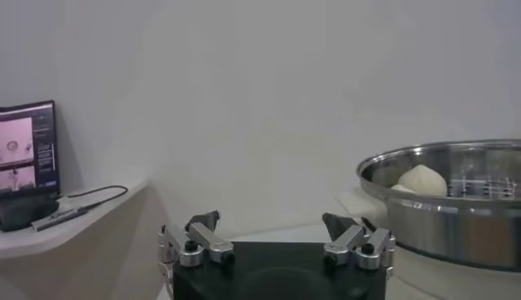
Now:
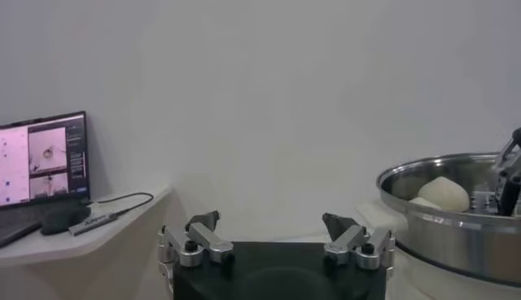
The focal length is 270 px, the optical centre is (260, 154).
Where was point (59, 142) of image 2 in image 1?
[24, 133]
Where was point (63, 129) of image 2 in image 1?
[29, 119]
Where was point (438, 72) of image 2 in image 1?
[417, 62]
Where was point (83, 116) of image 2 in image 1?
[52, 105]
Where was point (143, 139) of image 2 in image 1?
[118, 130]
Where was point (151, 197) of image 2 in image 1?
[125, 190]
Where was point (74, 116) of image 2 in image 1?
[42, 106]
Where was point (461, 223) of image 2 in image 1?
[439, 208]
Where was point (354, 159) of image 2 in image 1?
[335, 150]
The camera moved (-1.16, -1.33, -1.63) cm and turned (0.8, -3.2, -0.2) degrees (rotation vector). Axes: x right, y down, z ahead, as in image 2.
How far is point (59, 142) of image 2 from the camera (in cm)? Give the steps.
In image 1: (24, 133)
Lens distortion: small
Corrected for the turn = (24, 133) rotated by (-0.8, 3.2, 0.2) degrees = (50, 137)
Parallax in x = 50 - 59 = -9 px, too small to triangulate
Estimated depth ≈ 77.3 cm
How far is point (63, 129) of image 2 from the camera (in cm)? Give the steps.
In image 1: (29, 119)
Lens distortion: small
Corrected for the turn = (29, 119) rotated by (-0.8, 3.2, 0.2) degrees = (54, 124)
Parallax in x = 54 - 63 = -9 px, too small to triangulate
Estimated depth ≈ 77.8 cm
